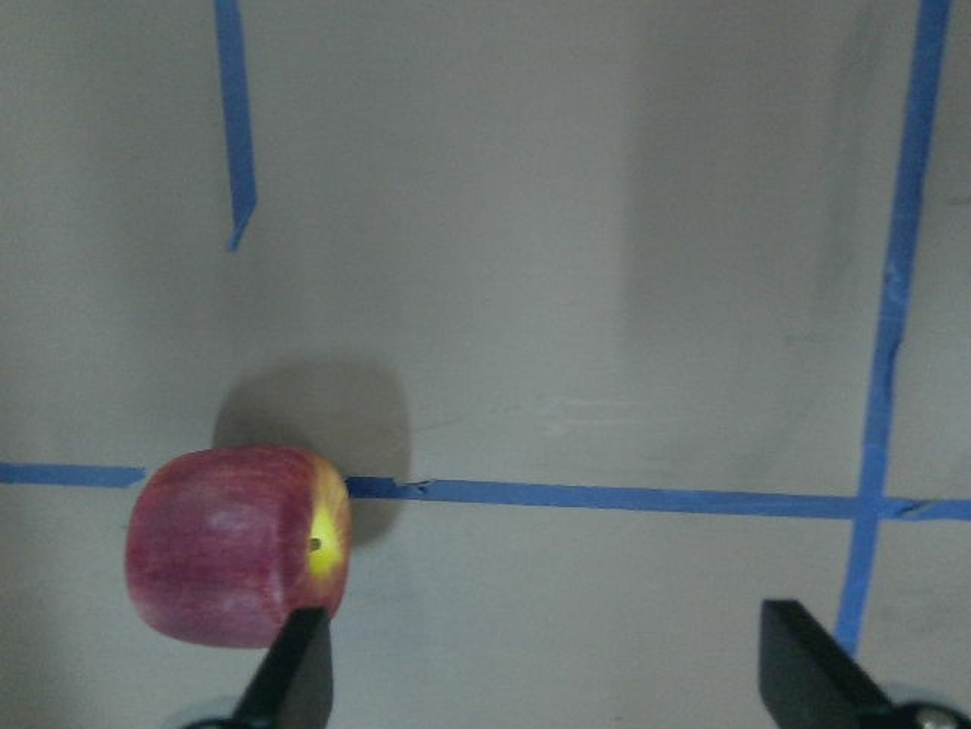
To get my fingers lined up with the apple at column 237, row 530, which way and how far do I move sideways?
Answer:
left by 9.7 cm
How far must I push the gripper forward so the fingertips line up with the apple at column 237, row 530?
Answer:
7.8 cm
